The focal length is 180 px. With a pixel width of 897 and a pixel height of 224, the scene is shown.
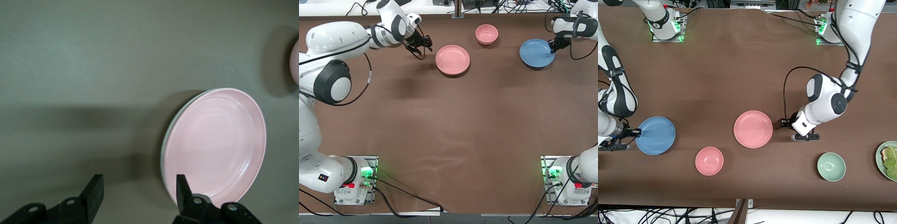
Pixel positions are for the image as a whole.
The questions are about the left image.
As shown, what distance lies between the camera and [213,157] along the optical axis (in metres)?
0.296

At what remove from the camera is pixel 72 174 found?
227mm

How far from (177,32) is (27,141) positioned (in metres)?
0.235

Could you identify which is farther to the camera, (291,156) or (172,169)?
(291,156)

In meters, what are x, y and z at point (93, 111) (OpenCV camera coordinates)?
(-0.072, -0.003, 0.226)

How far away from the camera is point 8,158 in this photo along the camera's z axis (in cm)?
20.0

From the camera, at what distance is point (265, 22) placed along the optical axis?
30.7 centimetres

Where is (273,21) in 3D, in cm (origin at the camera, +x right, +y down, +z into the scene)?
(21.3, -16.2, 31.3)

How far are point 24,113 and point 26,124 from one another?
0.040 feet

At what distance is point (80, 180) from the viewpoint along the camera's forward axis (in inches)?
9.10

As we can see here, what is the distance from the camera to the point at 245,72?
306 mm

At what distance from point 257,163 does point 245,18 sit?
0.247 meters

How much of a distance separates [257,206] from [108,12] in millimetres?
439

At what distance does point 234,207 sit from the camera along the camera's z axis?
101mm

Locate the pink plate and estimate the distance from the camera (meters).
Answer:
(219, 145), 0.297 meters

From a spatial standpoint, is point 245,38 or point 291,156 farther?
point 291,156

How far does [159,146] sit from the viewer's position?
265 mm

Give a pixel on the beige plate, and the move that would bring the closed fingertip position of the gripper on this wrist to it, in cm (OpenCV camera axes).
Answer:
[163, 151], offset (2.7, -1.1, 8.5)

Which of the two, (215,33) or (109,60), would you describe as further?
(215,33)
